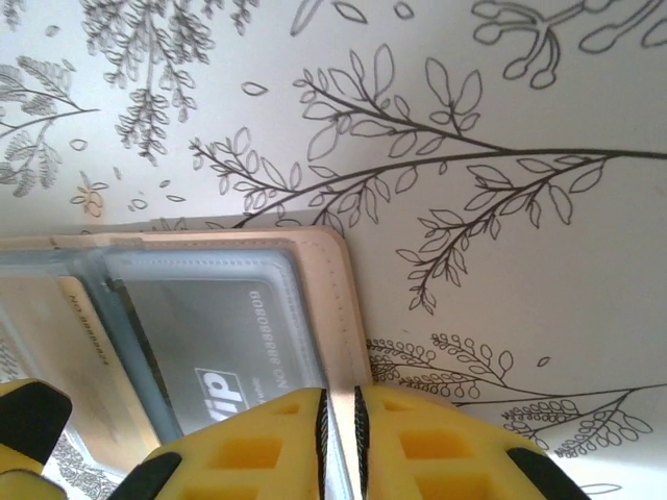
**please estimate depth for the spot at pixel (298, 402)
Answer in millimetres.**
approximately 81 millimetres

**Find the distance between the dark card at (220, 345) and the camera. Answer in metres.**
approximately 0.107 metres

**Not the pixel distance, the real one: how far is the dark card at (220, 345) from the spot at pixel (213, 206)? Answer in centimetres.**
approximately 3.6 centimetres

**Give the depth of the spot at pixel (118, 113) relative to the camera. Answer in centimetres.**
approximately 9.9 centimetres

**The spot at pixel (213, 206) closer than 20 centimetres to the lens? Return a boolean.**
true

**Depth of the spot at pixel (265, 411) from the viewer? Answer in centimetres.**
approximately 7.6 centimetres

